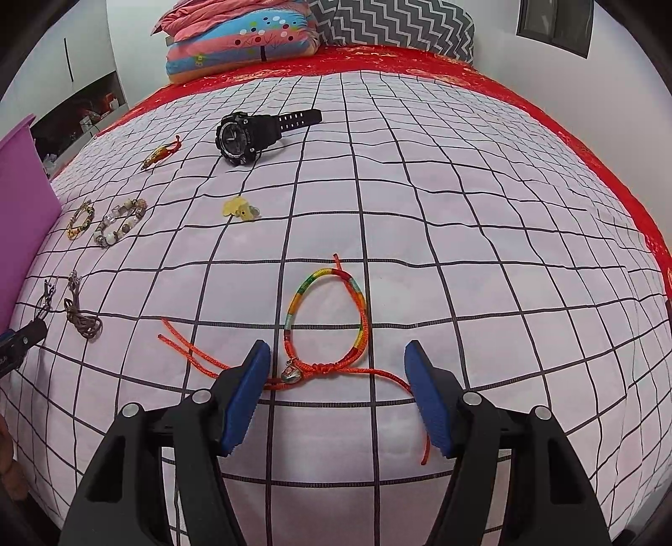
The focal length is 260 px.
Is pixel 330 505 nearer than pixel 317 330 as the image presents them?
Yes

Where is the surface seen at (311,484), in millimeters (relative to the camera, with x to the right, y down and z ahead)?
(-11, 84, 86)

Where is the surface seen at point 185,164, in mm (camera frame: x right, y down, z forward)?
(-168, -134, 225)

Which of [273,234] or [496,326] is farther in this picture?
[273,234]

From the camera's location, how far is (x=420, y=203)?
179 millimetres

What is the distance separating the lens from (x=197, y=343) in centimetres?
11.9

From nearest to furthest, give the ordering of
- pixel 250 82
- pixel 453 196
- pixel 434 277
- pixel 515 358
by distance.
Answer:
pixel 515 358 → pixel 434 277 → pixel 453 196 → pixel 250 82

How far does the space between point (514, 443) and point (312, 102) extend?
43.9 cm

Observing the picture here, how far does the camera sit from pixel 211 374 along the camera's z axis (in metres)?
0.111

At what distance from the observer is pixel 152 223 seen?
176mm

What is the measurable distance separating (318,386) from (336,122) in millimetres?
294

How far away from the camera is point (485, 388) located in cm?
10.3

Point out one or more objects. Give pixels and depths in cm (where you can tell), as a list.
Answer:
- red cover (419, 59)
- rainbow string bracelet (326, 318)
- black watch (248, 132): 19.3 cm
- small red charm bracelet (161, 154)
- zigzag pillow (400, 20)

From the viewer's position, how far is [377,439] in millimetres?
97

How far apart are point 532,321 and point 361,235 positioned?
11.9cm

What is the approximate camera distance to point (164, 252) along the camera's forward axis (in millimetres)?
156

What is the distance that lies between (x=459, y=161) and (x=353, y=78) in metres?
0.422

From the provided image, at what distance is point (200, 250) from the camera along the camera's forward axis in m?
0.154
